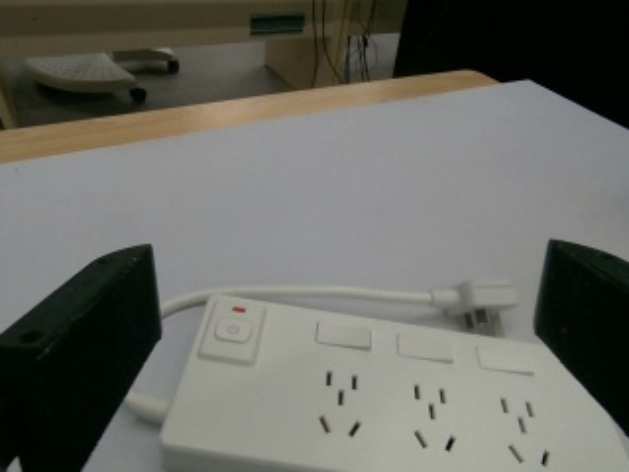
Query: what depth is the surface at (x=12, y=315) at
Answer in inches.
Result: approximately 9.4 in
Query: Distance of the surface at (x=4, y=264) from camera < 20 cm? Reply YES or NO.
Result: NO
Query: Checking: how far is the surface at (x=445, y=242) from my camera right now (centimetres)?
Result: approximately 33.8 cm
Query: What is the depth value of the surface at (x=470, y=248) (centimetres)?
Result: approximately 33.6 cm
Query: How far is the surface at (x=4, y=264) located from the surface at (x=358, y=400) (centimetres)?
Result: approximately 23.6 cm
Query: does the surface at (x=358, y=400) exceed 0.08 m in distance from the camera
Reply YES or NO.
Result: YES
